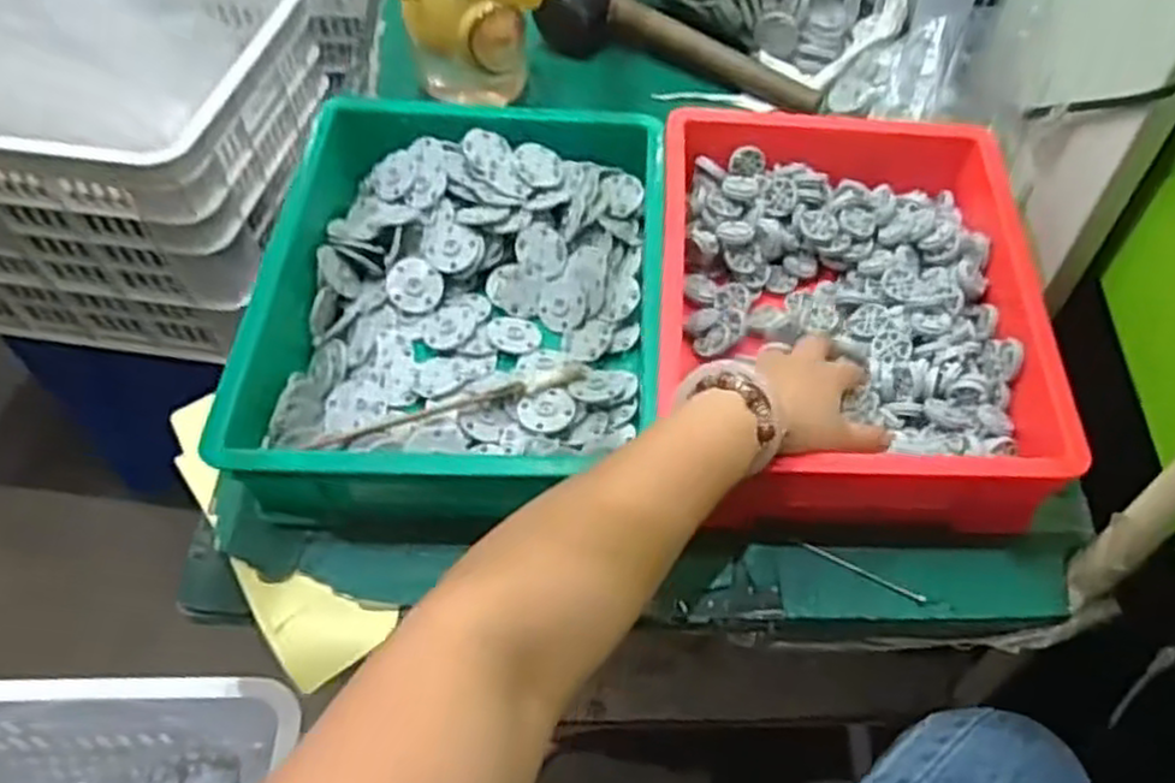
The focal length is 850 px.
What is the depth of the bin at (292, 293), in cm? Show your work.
Opposite edges: (221, 377), (656, 374)
Physical size ≈ 32.0 cm
Size in the image = √((656 − 221)² + (377 − 374)²) = 435 px
Depth = focal length × physical size / size in the image = 850 × 32.0 / 435 = 62.5 cm
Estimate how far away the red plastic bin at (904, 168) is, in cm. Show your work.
Opposite edges: (657, 414), (1079, 414)
Physical size ≈ 31.9 cm
Size in the image = 1079 − 657 = 422 px
Depth = focal length × physical size / size in the image = 850 × 31.9 / 422 = 64.3 cm
